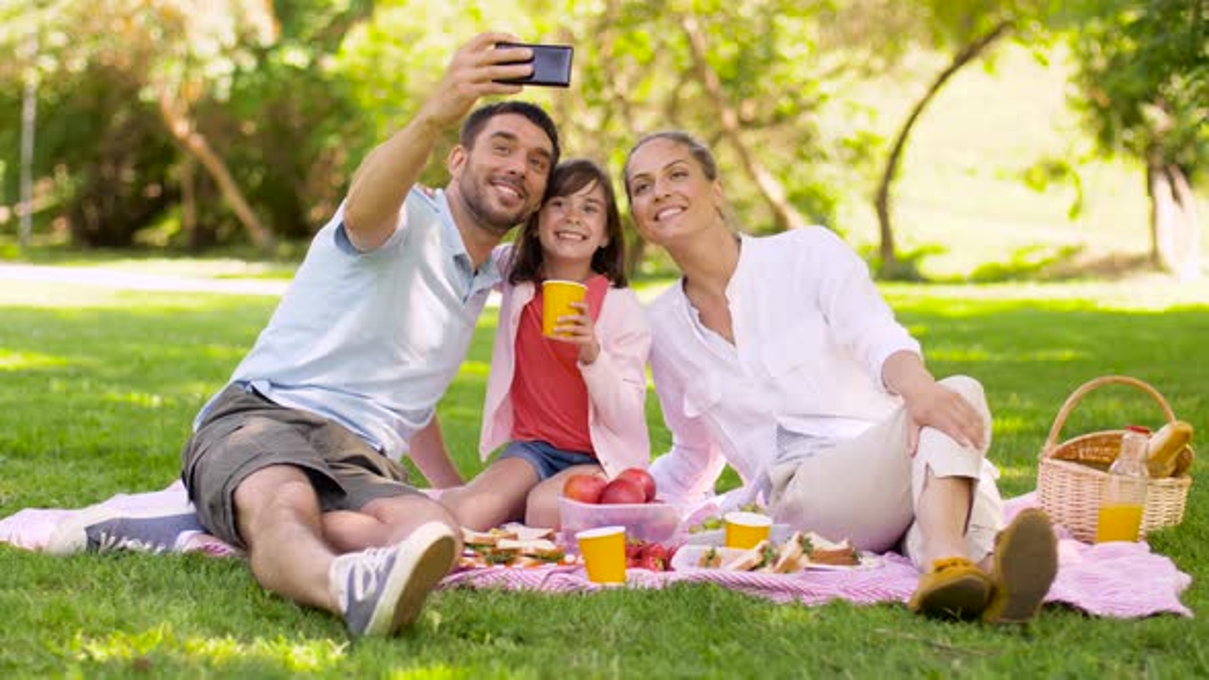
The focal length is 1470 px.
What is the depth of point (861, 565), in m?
4.070
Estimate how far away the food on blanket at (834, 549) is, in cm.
409.8
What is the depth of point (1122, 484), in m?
4.688
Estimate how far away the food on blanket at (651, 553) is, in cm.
428.5
